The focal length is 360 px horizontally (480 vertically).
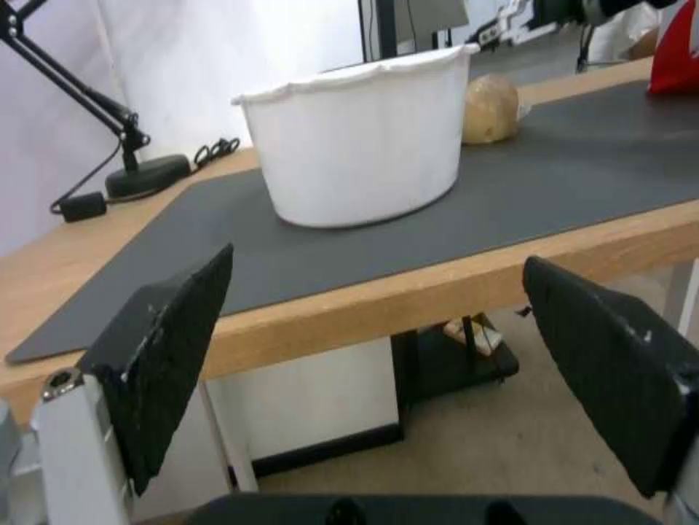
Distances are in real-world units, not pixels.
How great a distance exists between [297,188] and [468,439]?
1030 mm

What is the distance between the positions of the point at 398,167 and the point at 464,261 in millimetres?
82

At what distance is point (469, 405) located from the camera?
1.22 meters

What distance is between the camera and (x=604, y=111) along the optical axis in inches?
18.84

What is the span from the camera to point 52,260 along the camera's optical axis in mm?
397

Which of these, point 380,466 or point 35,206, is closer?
point 35,206

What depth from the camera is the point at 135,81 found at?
30.17 inches

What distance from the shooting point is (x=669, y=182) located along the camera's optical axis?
0.888ft

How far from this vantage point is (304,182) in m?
0.29

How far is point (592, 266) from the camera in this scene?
23.6 centimetres

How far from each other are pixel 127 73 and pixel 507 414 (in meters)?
1.28

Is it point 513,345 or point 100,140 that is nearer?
point 100,140

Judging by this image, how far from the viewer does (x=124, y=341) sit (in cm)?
7.9

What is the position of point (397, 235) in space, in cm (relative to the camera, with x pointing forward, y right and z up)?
(28.7, 4.0, 1.9)

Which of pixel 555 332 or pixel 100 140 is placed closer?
pixel 555 332

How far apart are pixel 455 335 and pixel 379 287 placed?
3.905 feet

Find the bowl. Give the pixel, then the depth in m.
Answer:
[364, 160], 0.279 m

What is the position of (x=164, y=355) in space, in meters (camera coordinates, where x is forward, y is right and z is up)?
(0.085, -0.044, -0.016)
